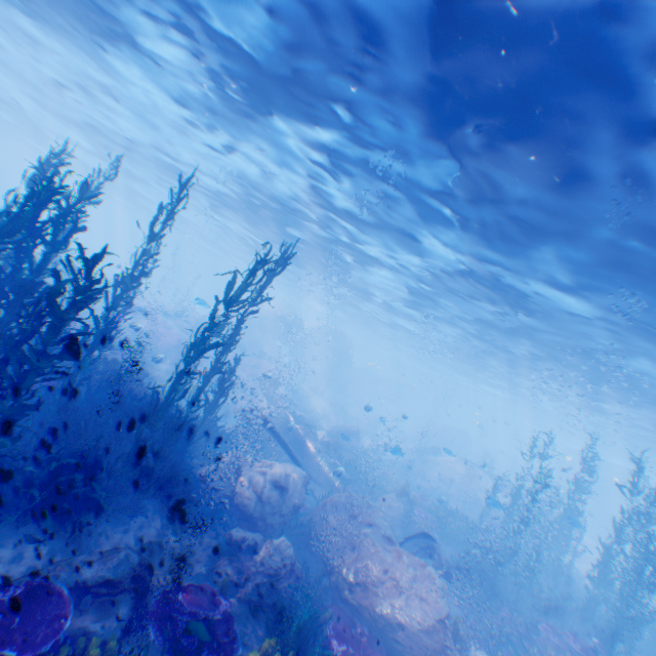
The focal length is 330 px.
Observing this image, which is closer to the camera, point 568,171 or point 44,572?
point 44,572

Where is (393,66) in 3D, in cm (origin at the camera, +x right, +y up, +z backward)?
(157, 632, -791)

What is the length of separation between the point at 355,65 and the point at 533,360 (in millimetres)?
23237

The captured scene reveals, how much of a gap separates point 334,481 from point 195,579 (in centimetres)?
913

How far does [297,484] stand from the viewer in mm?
10969

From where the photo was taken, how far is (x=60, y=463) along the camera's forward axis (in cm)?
758

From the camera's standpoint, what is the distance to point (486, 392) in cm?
5084

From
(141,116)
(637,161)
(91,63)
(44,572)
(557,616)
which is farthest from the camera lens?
(141,116)

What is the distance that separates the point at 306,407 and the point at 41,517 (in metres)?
24.0

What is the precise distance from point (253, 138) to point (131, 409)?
12002 millimetres

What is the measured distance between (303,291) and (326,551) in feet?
126

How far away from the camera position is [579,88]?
6.44 m

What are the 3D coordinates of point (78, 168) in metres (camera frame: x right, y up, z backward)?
(-32.22, 20.58, -42.34)

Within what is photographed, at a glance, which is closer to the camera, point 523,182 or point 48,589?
point 48,589

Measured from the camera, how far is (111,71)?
48.5 feet

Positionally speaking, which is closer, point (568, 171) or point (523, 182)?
point (568, 171)

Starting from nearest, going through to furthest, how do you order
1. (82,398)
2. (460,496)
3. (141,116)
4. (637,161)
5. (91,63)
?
(637,161)
(82,398)
(91,63)
(141,116)
(460,496)

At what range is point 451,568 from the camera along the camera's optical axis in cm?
1051

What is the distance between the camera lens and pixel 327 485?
639 inches

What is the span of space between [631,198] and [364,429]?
97.7 ft

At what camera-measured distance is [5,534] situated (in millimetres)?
6320

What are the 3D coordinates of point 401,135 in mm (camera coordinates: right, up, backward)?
(2208, 5791, -9883)

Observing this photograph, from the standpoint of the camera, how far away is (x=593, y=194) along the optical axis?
8.51 m
